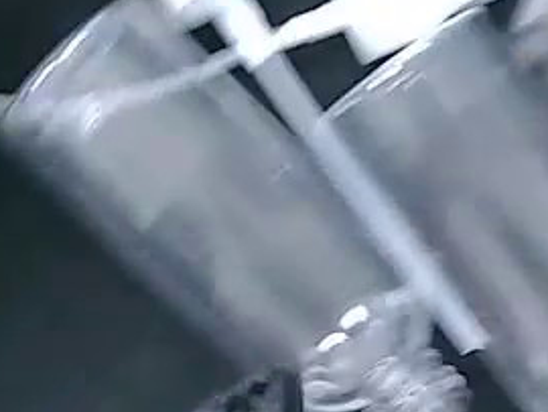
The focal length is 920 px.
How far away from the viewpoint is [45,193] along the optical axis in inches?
8.93

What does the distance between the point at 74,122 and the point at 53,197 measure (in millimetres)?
22

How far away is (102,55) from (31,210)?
0.041 meters

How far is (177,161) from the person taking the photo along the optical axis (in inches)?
8.38

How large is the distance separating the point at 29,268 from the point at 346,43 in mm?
93

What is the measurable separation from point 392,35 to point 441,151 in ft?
0.105

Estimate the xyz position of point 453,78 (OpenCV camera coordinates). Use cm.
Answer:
(4.1, -2.9, 20.9)

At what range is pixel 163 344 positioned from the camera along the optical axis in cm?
22.5

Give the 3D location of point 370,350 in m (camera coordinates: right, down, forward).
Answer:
(0.022, 0.033, 0.208)

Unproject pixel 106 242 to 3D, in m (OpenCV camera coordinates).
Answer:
(-0.040, 0.009, 0.226)

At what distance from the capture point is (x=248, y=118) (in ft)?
0.716

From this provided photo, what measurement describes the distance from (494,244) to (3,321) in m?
0.118

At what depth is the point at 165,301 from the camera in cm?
22.5

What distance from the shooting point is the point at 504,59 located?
213 mm

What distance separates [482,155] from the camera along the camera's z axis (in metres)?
0.207

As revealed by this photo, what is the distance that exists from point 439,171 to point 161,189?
0.063m

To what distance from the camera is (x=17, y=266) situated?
22.7 cm

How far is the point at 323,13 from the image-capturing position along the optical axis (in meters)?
0.223
